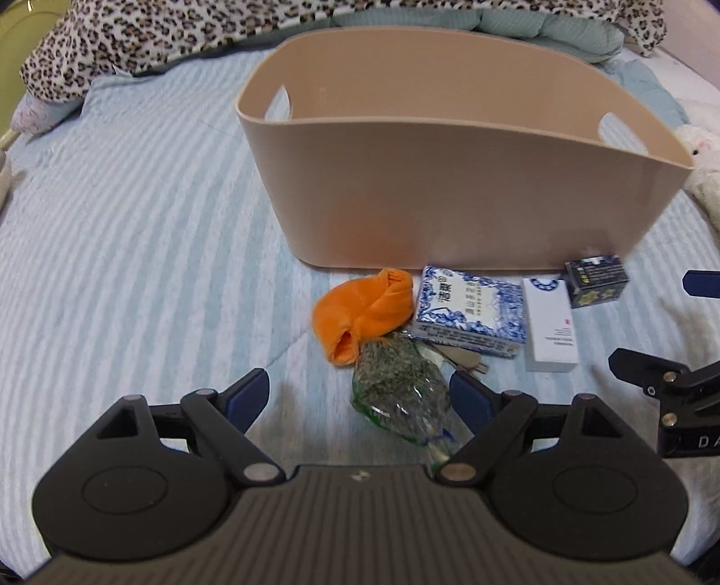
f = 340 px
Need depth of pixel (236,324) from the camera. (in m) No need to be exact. Approximately 0.20 metres
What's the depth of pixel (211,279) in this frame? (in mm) Approximately 218 millimetres
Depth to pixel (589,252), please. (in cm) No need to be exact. Approximately 19 centimetres
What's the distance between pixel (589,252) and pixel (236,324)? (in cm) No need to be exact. Approximately 24 centimetres
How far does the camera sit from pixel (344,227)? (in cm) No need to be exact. Approximately 18 centimetres
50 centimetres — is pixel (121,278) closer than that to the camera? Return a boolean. True
